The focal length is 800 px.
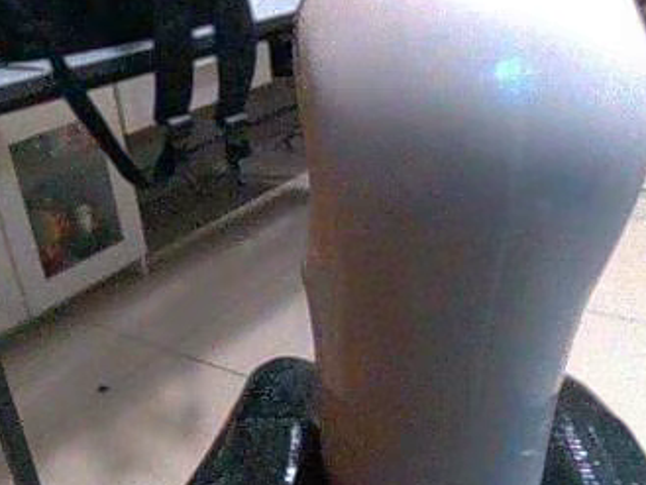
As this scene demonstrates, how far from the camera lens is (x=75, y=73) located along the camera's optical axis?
0.829 meters

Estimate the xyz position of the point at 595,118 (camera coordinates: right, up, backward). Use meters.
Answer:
(0.019, 0.009, -0.057)

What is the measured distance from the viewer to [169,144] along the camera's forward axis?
34.33 inches

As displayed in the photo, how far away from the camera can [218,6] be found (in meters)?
0.883

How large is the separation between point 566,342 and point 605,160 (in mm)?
13

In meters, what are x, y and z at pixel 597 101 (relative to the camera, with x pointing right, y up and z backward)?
(0.019, 0.010, -0.057)

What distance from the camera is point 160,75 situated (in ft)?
2.782

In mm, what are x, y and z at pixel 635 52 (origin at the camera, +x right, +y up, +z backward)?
(23, 14, -60)

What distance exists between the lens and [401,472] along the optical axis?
0.194 feet

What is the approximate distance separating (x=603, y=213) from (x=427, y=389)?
0.018 meters

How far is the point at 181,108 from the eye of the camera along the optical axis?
2.825ft

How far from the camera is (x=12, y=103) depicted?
2.648 feet

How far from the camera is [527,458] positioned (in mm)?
60

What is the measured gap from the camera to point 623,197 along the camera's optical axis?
0.058m
